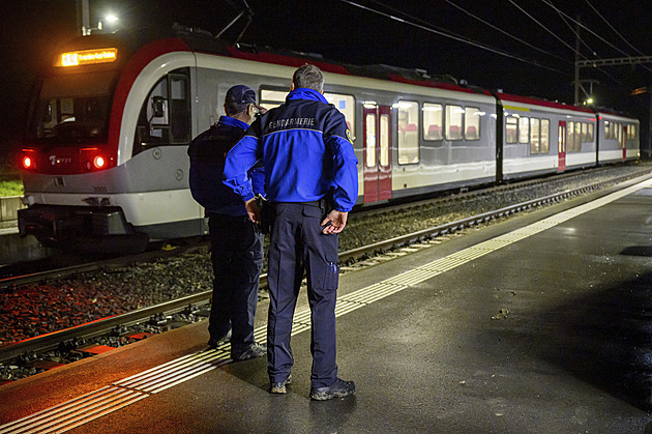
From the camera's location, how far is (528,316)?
5875mm

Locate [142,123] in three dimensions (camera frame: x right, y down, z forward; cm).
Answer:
(-242, -123, 884)

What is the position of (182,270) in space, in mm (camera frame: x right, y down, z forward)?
(-1829, 687, 8562)

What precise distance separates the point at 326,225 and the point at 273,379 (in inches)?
40.2

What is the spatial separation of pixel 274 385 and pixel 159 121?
5.76 meters

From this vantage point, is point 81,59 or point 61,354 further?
point 81,59

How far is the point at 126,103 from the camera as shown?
868cm

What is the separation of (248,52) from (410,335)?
672 cm

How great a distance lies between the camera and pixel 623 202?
16.3 metres

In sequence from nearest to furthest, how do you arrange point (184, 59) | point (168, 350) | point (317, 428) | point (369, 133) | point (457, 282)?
point (317, 428)
point (168, 350)
point (457, 282)
point (184, 59)
point (369, 133)

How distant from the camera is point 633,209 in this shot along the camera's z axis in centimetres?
1465

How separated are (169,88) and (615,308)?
620cm

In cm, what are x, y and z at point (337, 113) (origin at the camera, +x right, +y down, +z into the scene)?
(7, -62, 400)

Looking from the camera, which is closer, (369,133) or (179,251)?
(179,251)

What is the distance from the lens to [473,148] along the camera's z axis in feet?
59.8

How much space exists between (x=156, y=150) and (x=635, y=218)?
30.7 ft

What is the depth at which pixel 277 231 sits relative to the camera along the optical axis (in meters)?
4.06

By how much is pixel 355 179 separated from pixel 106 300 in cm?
417

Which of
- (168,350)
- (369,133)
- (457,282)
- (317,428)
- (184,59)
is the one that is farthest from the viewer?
(369,133)

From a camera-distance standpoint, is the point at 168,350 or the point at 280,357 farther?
the point at 168,350

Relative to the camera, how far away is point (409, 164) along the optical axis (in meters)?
15.1

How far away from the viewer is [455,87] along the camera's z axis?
1736 cm

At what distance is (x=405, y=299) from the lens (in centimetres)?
655
